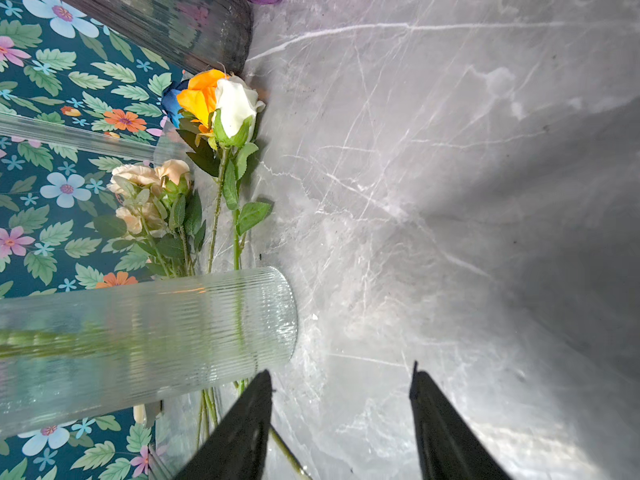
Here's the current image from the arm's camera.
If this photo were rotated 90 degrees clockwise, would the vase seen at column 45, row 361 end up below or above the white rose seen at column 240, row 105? Above.
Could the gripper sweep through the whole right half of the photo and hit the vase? No.
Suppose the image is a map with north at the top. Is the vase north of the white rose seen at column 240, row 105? No.
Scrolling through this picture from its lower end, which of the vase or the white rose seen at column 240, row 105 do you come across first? The vase.
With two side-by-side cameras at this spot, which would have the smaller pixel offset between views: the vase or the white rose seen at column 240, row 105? The white rose.
